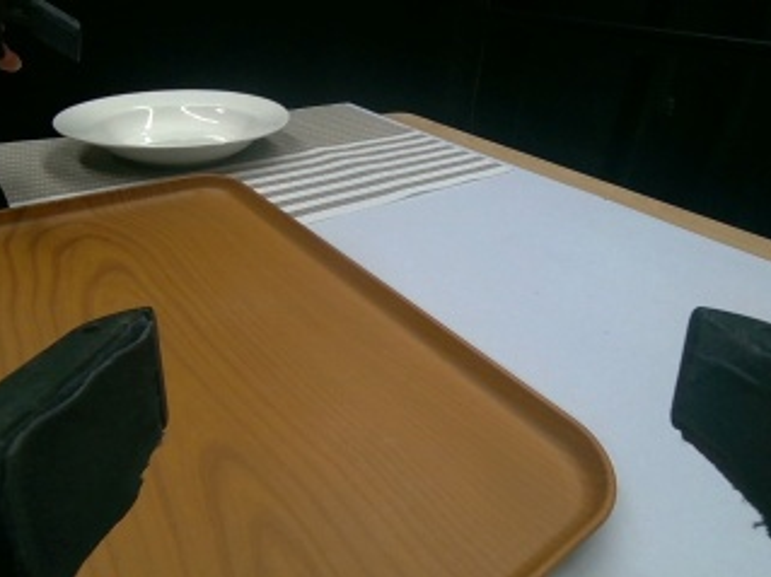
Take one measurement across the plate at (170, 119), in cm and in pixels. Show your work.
Actual size: about 20.3 cm
Edges: (54, 127), (283, 127)
Size in the image = 283 - 54 = 229 px
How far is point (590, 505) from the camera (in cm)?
19.2
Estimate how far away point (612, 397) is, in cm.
25.2
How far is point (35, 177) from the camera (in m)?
0.440
